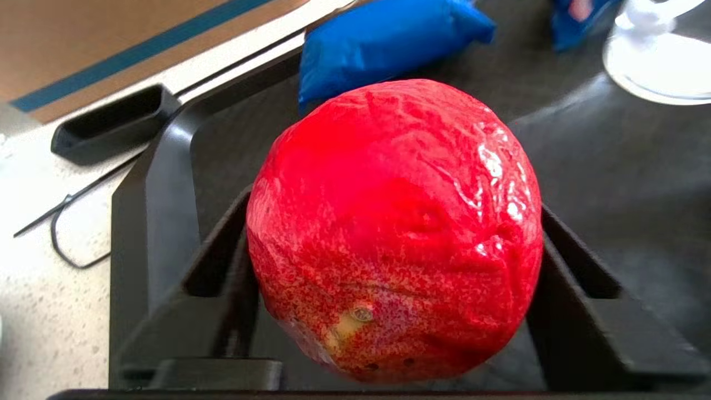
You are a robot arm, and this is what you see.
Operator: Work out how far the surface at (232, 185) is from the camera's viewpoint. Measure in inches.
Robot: 9.2 inches
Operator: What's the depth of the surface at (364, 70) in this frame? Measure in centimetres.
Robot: 21.1 centimetres
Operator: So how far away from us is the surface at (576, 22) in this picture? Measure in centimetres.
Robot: 19.6 centimetres
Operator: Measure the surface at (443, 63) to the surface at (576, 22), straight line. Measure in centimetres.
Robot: 7.4 centimetres
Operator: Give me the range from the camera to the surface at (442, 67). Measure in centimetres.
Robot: 22.6 centimetres
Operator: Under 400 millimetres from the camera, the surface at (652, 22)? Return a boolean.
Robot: True
